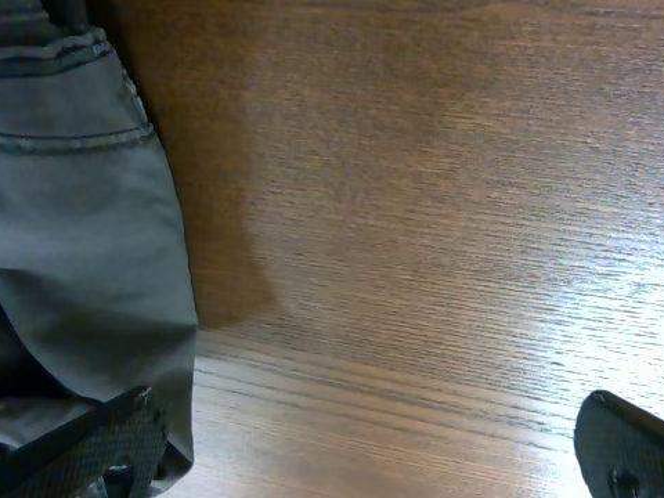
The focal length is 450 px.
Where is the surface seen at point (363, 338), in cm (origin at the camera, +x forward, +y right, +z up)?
(18.3, 1.3, -3.6)

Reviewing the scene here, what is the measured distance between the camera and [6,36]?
5.41 inches

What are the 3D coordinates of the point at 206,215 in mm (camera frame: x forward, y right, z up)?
(175, -47, 13)

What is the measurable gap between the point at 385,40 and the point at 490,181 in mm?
53

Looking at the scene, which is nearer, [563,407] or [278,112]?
[278,112]

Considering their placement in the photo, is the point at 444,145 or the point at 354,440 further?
the point at 354,440

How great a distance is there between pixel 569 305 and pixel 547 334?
1.5 centimetres

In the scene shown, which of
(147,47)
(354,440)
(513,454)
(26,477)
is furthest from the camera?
(354,440)

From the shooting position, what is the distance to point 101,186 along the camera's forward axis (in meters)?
0.158

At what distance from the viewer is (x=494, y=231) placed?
0.476 feet

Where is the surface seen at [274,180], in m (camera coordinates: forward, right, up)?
(0.160, -0.020, 0.024)

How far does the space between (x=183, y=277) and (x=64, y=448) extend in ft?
0.393

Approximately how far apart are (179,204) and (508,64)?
4.94 inches

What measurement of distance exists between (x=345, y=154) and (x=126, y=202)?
0.079 meters

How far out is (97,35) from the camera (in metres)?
0.145

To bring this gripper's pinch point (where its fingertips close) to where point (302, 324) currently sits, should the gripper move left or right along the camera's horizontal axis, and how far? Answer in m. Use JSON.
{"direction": "left", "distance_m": 0.020}

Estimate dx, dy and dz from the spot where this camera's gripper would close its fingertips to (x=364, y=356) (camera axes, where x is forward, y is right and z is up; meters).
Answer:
(0.094, 0.006, -0.010)

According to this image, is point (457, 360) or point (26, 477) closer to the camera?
point (26, 477)

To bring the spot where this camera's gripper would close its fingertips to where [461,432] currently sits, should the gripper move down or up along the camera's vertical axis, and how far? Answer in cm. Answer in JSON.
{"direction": "down", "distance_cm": 4.7}

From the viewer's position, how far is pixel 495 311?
160mm

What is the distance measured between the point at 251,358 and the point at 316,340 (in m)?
0.036

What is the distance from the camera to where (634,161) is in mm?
122

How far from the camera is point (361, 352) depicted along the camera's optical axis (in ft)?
0.614

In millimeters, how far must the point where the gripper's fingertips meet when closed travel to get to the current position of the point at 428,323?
82

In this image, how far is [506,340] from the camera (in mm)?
164

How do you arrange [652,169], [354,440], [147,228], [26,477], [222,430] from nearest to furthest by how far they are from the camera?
[26,477] → [652,169] → [147,228] → [354,440] → [222,430]

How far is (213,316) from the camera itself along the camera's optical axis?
20.1 cm
